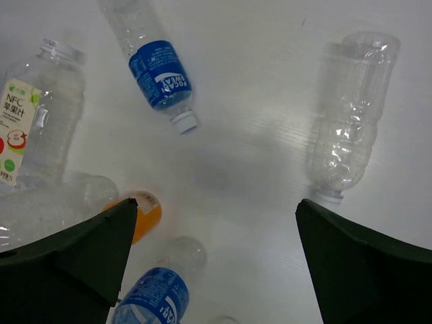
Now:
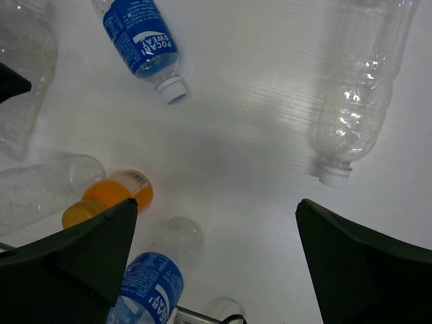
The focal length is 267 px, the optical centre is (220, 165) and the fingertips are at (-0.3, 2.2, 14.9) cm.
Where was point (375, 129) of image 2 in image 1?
[362, 163]
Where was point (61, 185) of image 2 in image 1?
[81, 203]
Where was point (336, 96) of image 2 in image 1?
[329, 133]
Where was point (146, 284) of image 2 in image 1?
[158, 295]
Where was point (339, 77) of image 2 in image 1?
[332, 117]
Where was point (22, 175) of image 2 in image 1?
[50, 193]
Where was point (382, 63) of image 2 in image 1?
[367, 107]
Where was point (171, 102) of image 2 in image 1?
[184, 133]
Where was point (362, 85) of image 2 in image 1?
[351, 125]
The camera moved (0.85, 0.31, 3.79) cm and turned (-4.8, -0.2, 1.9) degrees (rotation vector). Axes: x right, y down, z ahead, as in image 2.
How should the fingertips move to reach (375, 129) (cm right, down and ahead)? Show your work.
Same point in image 1: (362, 163)
Lens distortion: small
Without the rotation = (362, 163) rotated by (4.8, 0.2, -1.9) degrees = (363, 136)
Shift in x = 363 − 375 = -12 px
Pixels from centre = 363 − 220 = 143 px
Depth = (focal length × move right − pixels from centre × move ahead) / shift = (267 × 0.85 − 143 × 3.79) / (-12) = (226.95 − 541.97) / (-12) = -315.02 / (-12) = 26.3 cm
Right of the camera ≈ 15.5 cm
Down from the camera ≈ -3.6 cm
Offset = (right, down, depth) − fingertips = (15.5, -3.6, 26.3) − (-0.3, 2.2, 14.9) = (15.8, -5.8, 11.4) cm
Between the fingers? no
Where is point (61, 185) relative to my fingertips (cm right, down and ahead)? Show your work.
Same point in image 1: (81, 203)
Lens distortion: small
Without the rotation = (81, 203) rotated by (4.8, 0.2, -1.9) degrees = (84, 185)
Shift in x = 84 − 61 = 23 px
Pixels from centre = 84 − 220 = -136 px
Depth = (focal length × move right − pixels from centre × move ahead) / shift = (267 × 0.85 − (-136) × 3.79) / 23 = (226.95 − (-515.44)) / 23 = 742.39 / 23 = 32.3 cm
Right of the camera ≈ -19.5 cm
Down from the camera ≈ 2.5 cm
Offset = (right, down, depth) − fingertips = (-19.5, 2.5, 32.3) − (-0.3, 2.2, 14.9) = (-19.2, 0.3, 17.4) cm
Between the fingers? no
